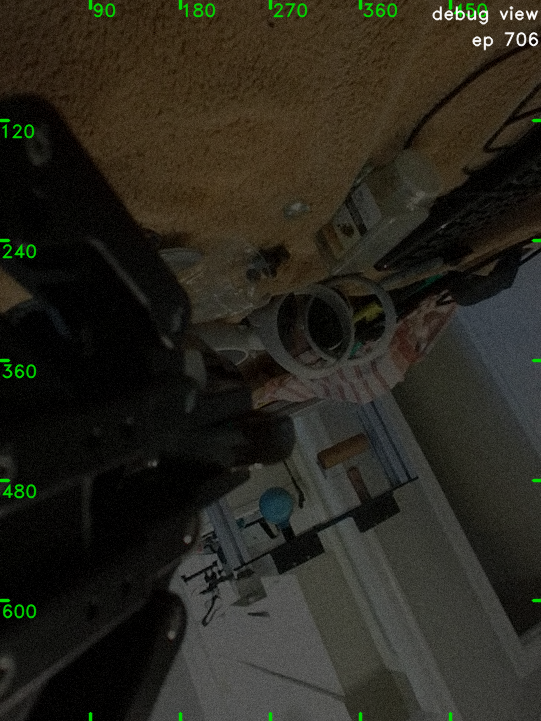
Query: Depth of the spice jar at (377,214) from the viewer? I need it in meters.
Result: 0.39
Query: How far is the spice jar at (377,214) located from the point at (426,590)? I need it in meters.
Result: 3.17
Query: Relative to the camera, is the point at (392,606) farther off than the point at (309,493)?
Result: nope
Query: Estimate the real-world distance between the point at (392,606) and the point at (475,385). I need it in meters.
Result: 1.65
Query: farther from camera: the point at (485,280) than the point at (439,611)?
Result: nope
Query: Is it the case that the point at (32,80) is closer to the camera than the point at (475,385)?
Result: yep
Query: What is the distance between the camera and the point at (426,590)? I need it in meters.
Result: 3.15
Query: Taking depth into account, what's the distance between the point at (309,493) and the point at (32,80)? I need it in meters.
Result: 4.06
